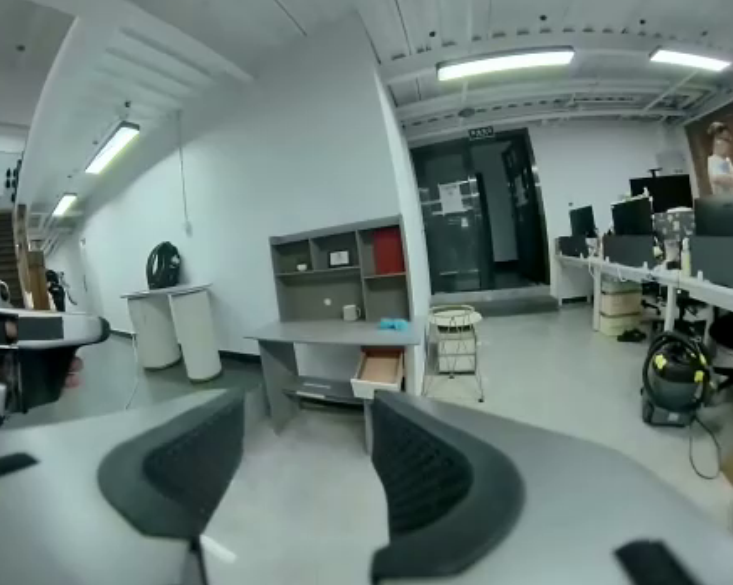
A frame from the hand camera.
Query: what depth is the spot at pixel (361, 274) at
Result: 1.51 m
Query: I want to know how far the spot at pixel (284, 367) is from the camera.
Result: 1.69 m
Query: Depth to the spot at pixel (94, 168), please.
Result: 1.61 m
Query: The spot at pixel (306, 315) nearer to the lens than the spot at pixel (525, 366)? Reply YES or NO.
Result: YES
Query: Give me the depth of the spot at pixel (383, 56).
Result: 1.85 m
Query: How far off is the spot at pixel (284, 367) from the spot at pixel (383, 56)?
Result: 2.88 m
